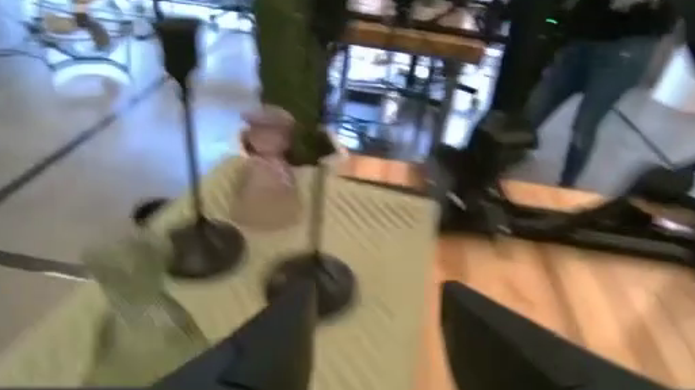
Question: The gripper must shift which way to line up with the black holder at (x=209, y=244), left or right?
Answer: left

Question: The black holder at (x=209, y=244): how far in front of the fingers, along the direction the hand points?
Answer: around 8.5 inches

